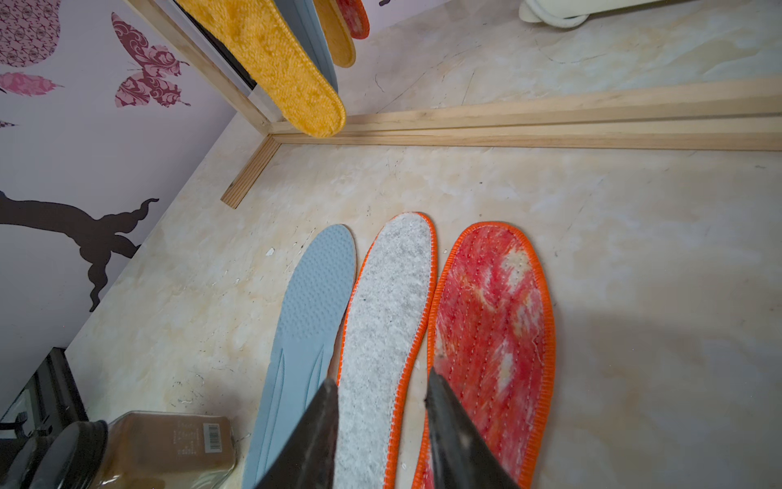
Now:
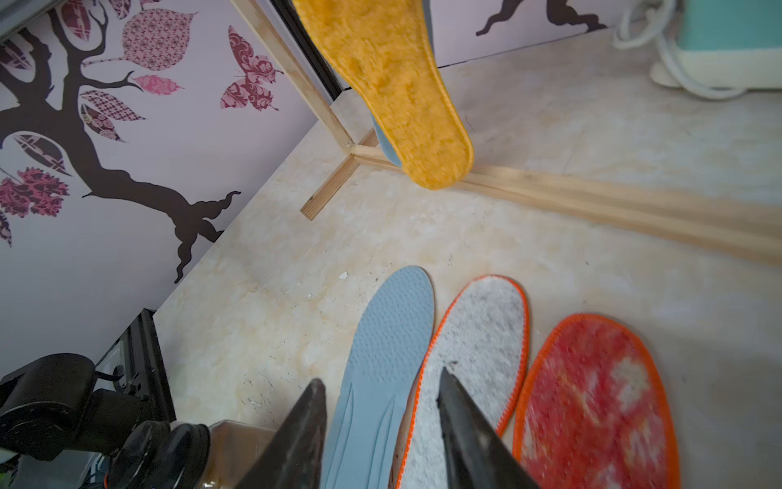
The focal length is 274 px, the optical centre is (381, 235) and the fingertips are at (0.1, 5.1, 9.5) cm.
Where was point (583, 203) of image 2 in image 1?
[471, 130]
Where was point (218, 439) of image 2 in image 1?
[119, 432]
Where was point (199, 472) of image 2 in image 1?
[92, 470]
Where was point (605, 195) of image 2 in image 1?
[483, 115]
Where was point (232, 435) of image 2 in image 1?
[140, 424]
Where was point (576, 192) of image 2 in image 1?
[462, 118]
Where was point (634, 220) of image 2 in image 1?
[512, 136]
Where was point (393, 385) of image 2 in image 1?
[320, 337]
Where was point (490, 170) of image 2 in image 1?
[392, 117]
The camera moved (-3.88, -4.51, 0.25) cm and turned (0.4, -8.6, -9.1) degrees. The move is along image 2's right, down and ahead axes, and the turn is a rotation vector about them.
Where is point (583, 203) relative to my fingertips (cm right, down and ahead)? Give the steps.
In image 1: (471, 130)
Lens distortion: small, but non-square pixels can throw off triangulation
Estimated depth ≈ 23.0 cm
Right of the camera ≈ 17.0 cm
Down from the camera ≈ -2.5 cm
Offset = (right, down, depth) − fingertips = (17.0, -2.5, 23.0) − (0.1, 5.1, 9.5) = (16.9, -7.6, 13.5) cm
Is that point where the fingertips would close? no
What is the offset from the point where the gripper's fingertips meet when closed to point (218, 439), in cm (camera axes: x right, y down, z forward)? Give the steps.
In image 1: (119, 432)
Lens distortion: small
Without the rotation = (119, 432) rotated by (-0.4, 8.6, 9.1) degrees = (164, 375)
Disparity in y = 375 − 439 = -64 px
Pixels from centre = 375 − 235 = 140 px
Depth = (focal length × move down − pixels from centre × move ahead) ÷ disparity = (274 × (-4.51) − 140 × 0.25) ÷ (-64) = (-1235.74 − 35) ÷ (-64) = -1270.74 ÷ (-64) = 19.9 cm
Right of the camera ≈ -11.8 cm
Down from the camera ≈ 13.8 cm
Offset = (right, down, depth) − fingertips = (-11.8, 13.8, 19.9) − (0.1, 5.1, 9.5) = (-11.9, 8.7, 10.4) cm
Is that point where the fingertips would close? no
